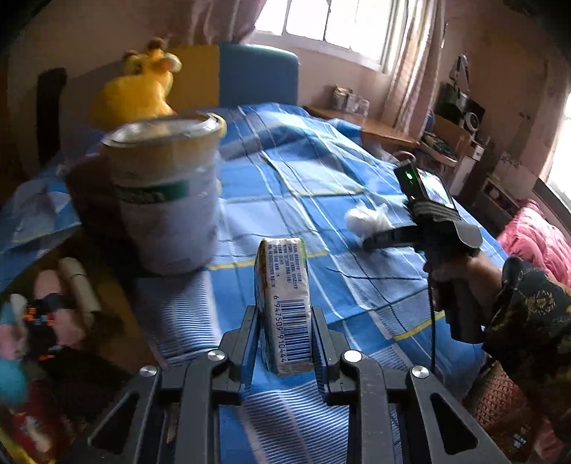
camera-nearest of the surface at (287, 80) and the surface at (190, 131): surface at (190, 131)
camera-nearest of the surface at (264, 288) and the surface at (344, 257): surface at (264, 288)
camera-nearest of the surface at (343, 433) and the surface at (412, 141): surface at (343, 433)
estimated depth of the surface at (312, 321) (millimetres): 103
Euclidean the surface at (312, 321)–the surface at (264, 288) (millimetres): 28
